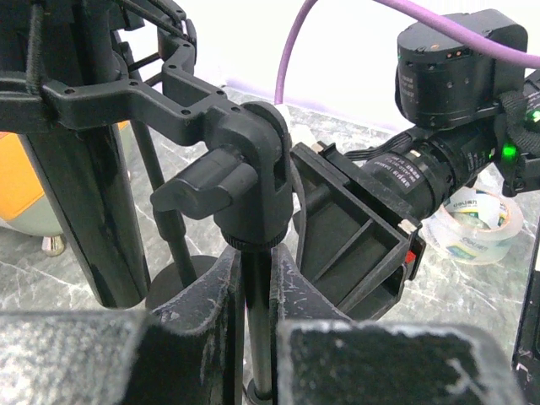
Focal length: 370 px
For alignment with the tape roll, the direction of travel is right.
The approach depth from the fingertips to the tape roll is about 16.4 cm.
